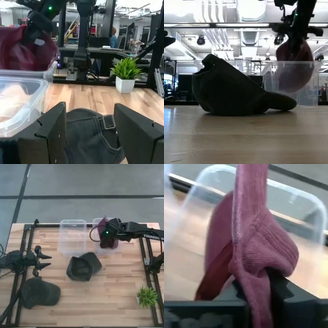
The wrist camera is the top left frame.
Say whether the maroon cap at (13, 48) is less than 70cm from the pincer tips. (Y/N)
Y
